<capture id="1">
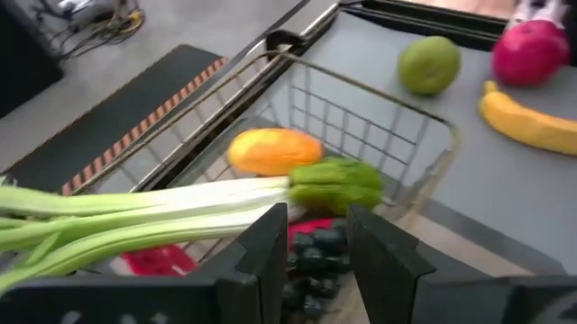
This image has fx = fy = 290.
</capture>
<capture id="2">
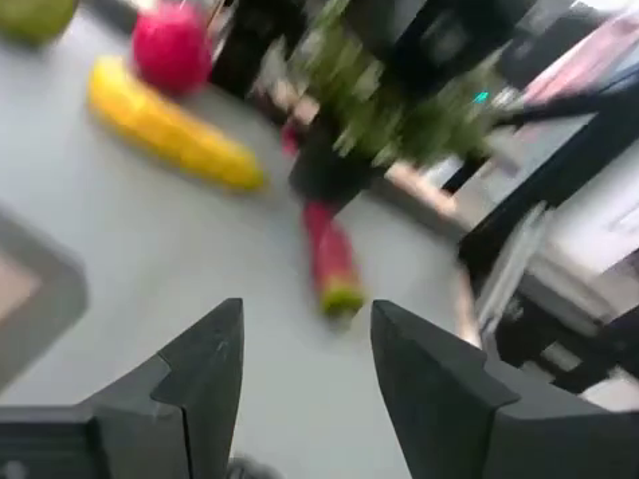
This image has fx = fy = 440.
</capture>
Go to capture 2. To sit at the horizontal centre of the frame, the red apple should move right.
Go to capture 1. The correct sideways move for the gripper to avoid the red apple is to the left.
